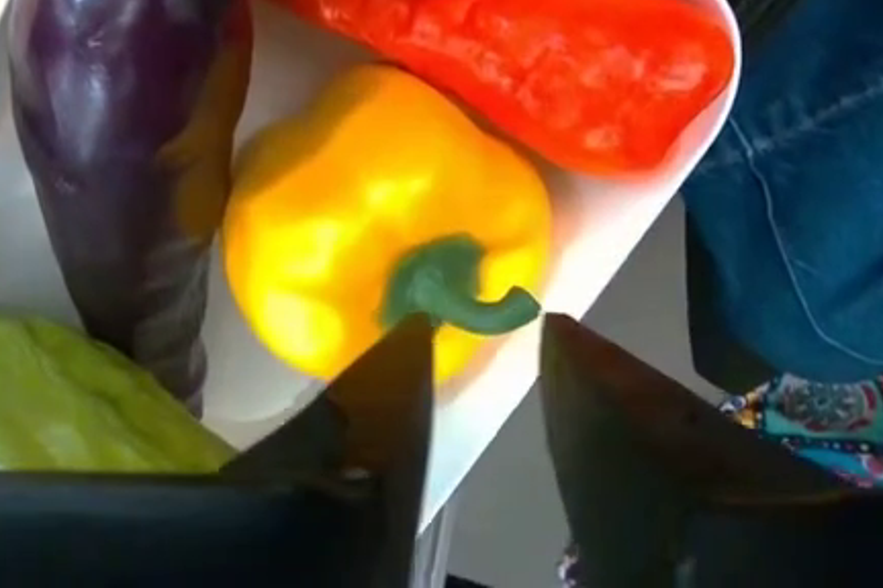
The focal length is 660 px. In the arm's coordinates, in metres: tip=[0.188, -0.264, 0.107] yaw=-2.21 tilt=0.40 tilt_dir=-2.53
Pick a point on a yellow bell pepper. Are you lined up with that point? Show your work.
Yellow bell pepper: pixel (381, 221)
Going straight down, the gripper lands at: (392, 250)
Gap right in the picture ≈ -0.002 m
Gap up in the picture ≈ 0.007 m
Picture right, in the arm's axes = (cos(yaw), sin(yaw)) = (cos(-2.21), sin(-2.21)) = (-0.597, -0.803)
Picture up, in the arm's axes = (-sin(yaw), cos(yaw)) = (0.803, -0.597)
Move = gap right * picture right + gap up * picture up = -0.002 * (-0.597, -0.803) + 0.007 * (0.803, -0.597) = (0.007, -0.003) m
Goal = tip + move = (0.188, -0.264) + (0.007, -0.003) = (0.195, -0.267) m
Length of the move = sqrt(0.007^2 + (-0.003)^2) = 0.008 m
Lined up (within 0.02 m)? 0.008 < 0.02, so yes
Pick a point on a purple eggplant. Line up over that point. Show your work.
Purple eggplant: pixel (129, 96)
Going straight down, the gripper lands at: (392, 250)
Gap right in the picture ≈ -0.045 m
Gap up in the picture ≈ 0.035 m
Picture right, in the arm's axes = (cos(yaw), sin(yaw)) = (cos(-2.21), sin(-2.21)) = (-0.597, -0.803)
Picture up, in the arm's axes = (-sin(yaw), cos(yaw)) = (0.803, -0.597)
Move = gap right * picture right + gap up * picture up = -0.045 * (-0.597, -0.803) + 0.035 * (0.803, -0.597) = (0.055, 0.015) m
Goal = tip + move = (0.188, -0.264) + (0.055, 0.015) = (0.243, -0.249) m
Length of the move = sqrt(0.055^2 + 0.015^2) = 0.057 m
Lined up before moving (within 0.02 m)? 0.057 >= 0.02, so no
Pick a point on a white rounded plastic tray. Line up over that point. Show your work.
White rounded plastic tray: pixel (626, 241)
Going straight down, the gripper lands at: (392, 250)
Gap right in the picture ≈ 0.058 m
Gap up in the picture ≈ -0.007 m
Picture right, in the arm's axes = (cos(yaw), sin(yaw)) = (cos(-2.21), sin(-2.21)) = (-0.597, -0.803)
Picture up, in the arm's axes = (-sin(yaw), cos(yaw)) = (0.803, -0.597)
Move = gap right * picture right + gap up * picture up = 0.058 * (-0.597, -0.803) + (-0.007) * (0.803, -0.597) = (-0.040, -0.042) m
Goal = tip + move = (0.188, -0.264) + (-0.040, -0.042) = (0.148, -0.306) m
Length of the move = sqrt((-0.040)^2 + (-0.042)^2) = 0.058 m
Lined up before moving (within 0.02 m)? 0.058 >= 0.02, so no
